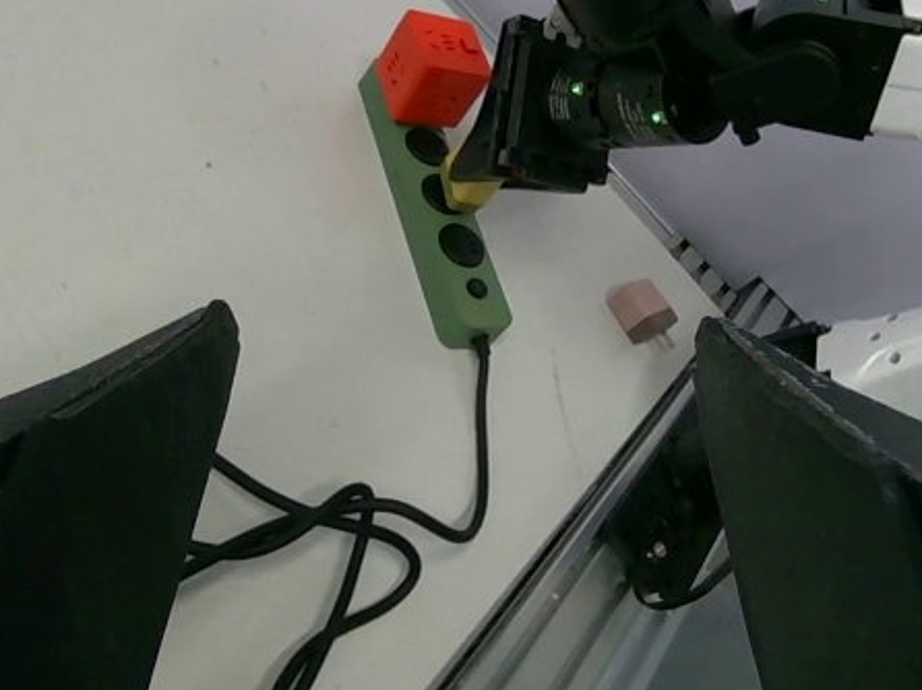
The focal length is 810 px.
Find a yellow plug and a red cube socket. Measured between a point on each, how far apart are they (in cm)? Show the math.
Yellow plug: at (468, 197), depth ≈ 56.7 cm
Red cube socket: at (431, 65), depth ≈ 56.7 cm
Offset across the image ≈ 9.6 cm
Depth offset = 56.7 - 56.7 = 0.0 cm
Distance = √(offset across the image² + depth offset²) = √(9.6² + 0.0²) = 9.6 cm
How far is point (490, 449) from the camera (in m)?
0.517
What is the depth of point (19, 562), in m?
0.082
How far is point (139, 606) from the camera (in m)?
0.110
